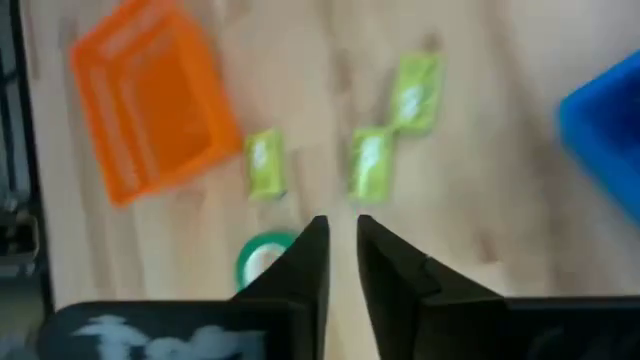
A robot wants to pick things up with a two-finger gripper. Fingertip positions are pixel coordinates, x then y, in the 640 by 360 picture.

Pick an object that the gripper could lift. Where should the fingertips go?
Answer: [[344, 139], [406, 163]]

